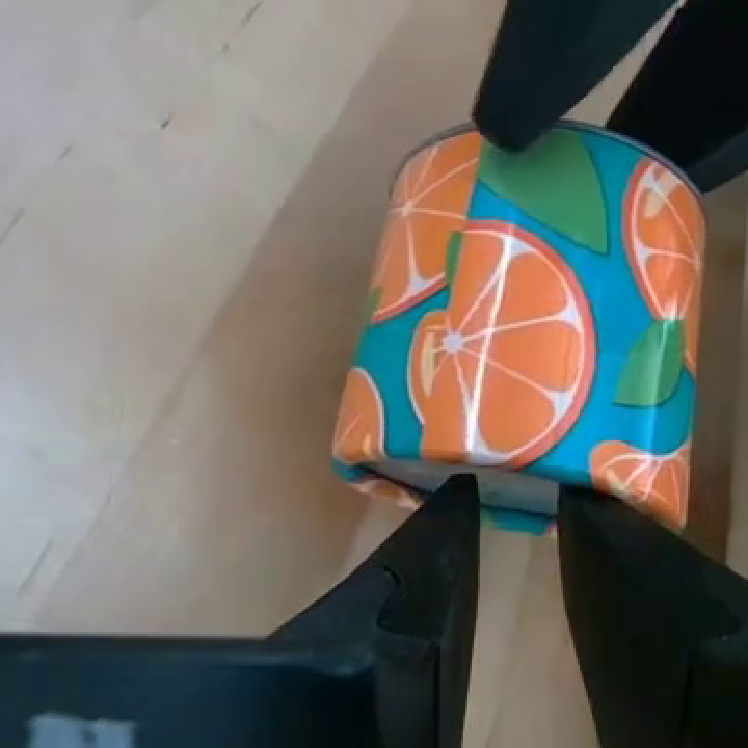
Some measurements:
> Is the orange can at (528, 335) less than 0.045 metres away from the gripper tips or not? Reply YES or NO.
YES
